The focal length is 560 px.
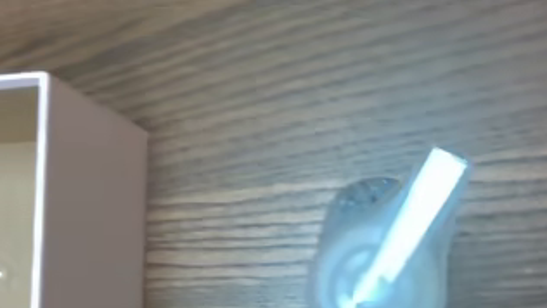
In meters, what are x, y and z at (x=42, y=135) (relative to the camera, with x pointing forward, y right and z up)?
(0.241, -0.099, 0.007)

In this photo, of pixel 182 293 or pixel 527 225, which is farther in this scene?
pixel 182 293

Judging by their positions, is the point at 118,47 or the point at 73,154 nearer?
the point at 73,154

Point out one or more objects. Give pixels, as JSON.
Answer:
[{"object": "clear bottle", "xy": [388, 277]}]

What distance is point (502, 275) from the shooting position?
0.926ft

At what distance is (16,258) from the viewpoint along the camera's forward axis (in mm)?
345

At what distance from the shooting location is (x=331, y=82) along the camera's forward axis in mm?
326

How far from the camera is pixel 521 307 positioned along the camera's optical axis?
0.277 m

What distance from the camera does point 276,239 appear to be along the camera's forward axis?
31.2 centimetres

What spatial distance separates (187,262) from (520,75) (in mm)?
208

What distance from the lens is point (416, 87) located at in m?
0.314

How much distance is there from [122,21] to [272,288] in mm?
194

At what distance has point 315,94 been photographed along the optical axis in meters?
0.326

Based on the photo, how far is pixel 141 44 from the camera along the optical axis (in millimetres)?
359

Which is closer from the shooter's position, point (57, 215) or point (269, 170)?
point (57, 215)

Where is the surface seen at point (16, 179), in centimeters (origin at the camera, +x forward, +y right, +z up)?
(35.7, -16.5, -1.6)

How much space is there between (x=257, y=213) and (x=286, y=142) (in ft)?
0.144

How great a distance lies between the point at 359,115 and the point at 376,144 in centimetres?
2.0
